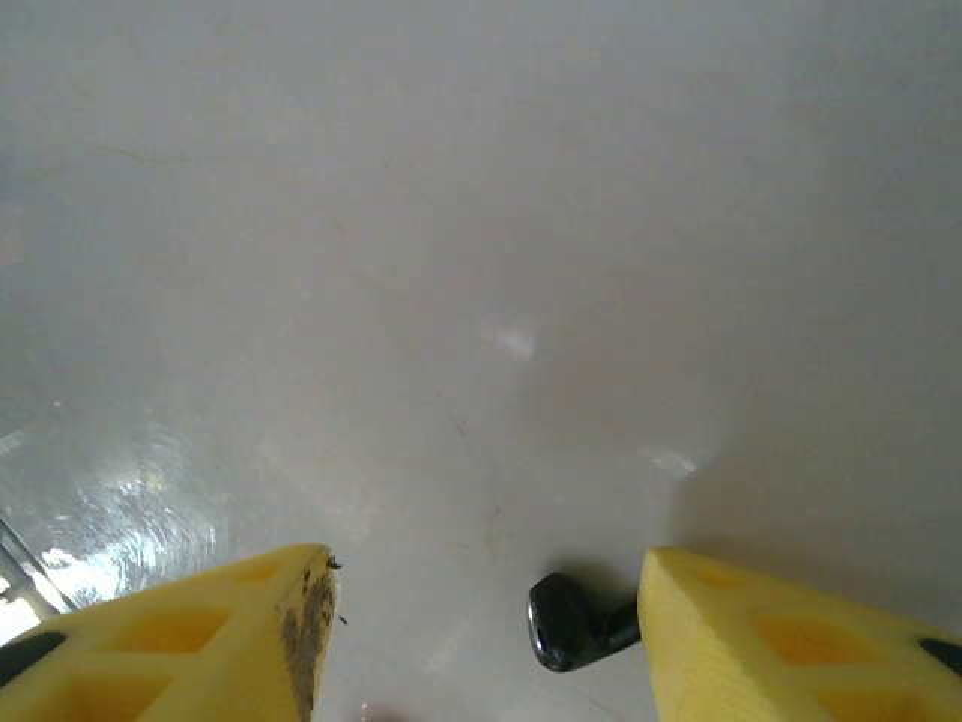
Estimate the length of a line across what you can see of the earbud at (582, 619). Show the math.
Physical size ≈ 1.5 cm
Edges: (572, 579), (593, 661)
Size in the image = √((593 − 572)² + (661 − 579)²) = 85 px
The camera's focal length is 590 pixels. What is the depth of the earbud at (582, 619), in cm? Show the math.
Distance = focal length × physical size ÷ size in the image = 590 × 1.5 ÷ 85 = 10.4 cm
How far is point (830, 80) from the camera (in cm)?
6.5
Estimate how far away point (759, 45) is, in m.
0.068
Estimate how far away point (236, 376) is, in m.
0.148
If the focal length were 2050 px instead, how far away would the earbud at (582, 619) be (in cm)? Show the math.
Distance = focal length × physical size ÷ size in the image = 2050 × 1.5 ÷ 85 = 36.2 cm
